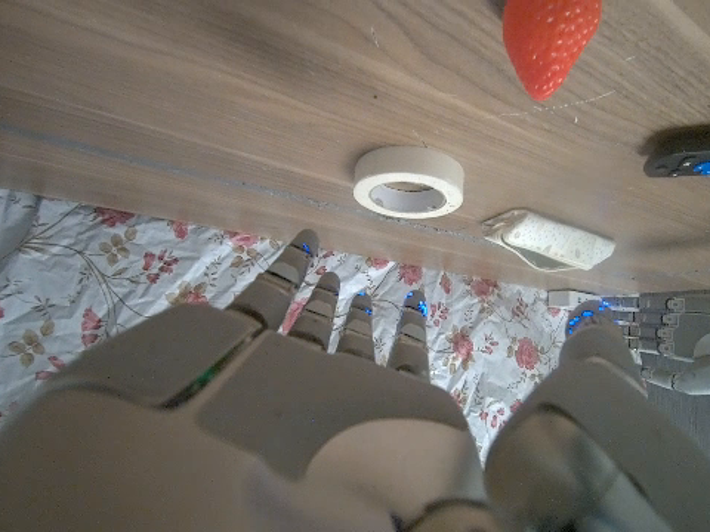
Give the 3D distance separating the spot at (67, 132) and the spot at (657, 138). [m] Tell me briefly. Answer: About 0.519 m apart.
Tell me the distance between the spot at (212, 250) and the spot at (73, 135). [m] Tell me briefly. Answer: Straight line: 0.310 m.
Estimate depth: the spot at (73, 135). [m] Tell me briefly. Answer: 0.361 m or so.
Camera distance of the spot at (410, 206)? [m] Tell me briefly. Answer: That's 0.377 m.
Which is at a greater distance from the camera, the spot at (657, 138) or the spot at (255, 185)? Tell me briefly. Answer: The spot at (255, 185) is deeper.
